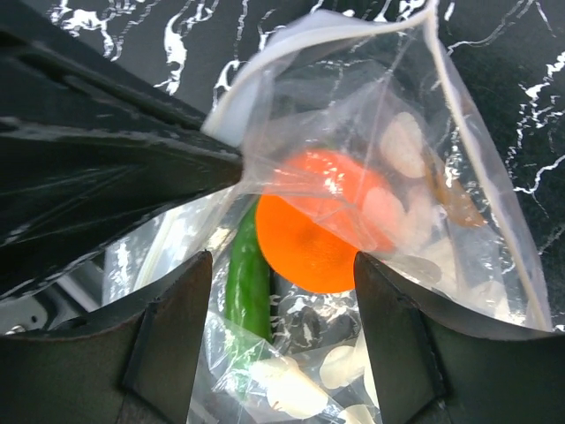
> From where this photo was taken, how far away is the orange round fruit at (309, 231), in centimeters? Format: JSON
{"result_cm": 16.5}
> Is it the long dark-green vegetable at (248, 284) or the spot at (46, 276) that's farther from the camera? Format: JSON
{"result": "long dark-green vegetable at (248, 284)"}
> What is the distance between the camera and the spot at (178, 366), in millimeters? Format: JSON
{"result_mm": 105}
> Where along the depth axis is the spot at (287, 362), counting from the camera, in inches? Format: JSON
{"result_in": 9.0}
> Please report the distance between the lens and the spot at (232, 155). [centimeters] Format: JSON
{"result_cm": 10.8}
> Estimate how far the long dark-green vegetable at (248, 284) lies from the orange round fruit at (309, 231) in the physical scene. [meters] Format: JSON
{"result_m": 0.075}
